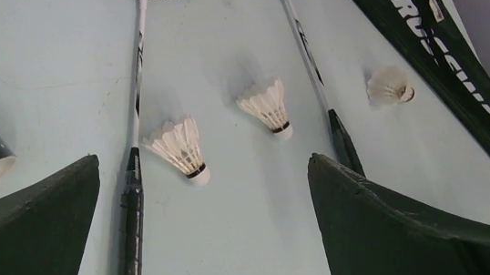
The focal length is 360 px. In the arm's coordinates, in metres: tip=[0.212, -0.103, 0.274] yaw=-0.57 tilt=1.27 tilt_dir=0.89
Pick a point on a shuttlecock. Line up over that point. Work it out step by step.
Shuttlecock: pixel (175, 142)
Going straight down, the gripper lands at: (127, 220)
Error right in the image: about 0.042 m
Error up in the image: about 0.081 m
Image right, in the arm's axes = (cos(yaw), sin(yaw)) = (cos(-0.57), sin(-0.57)) = (0.842, -0.540)
Image up, in the arm's axes = (-sin(yaw), cos(yaw)) = (0.540, 0.842)
Move = error right * image right + error up * image up = 0.042 * (0.842, -0.540) + 0.081 * (0.540, 0.842) = (0.079, 0.046) m
New position = tip + move = (0.212, -0.103) + (0.079, 0.046) = (0.291, -0.057) m
Length of the move = sqrt(0.079^2 + 0.046^2) = 0.091 m
Lined up before the move (within 0.02 m)? 0.091 >= 0.02, so no
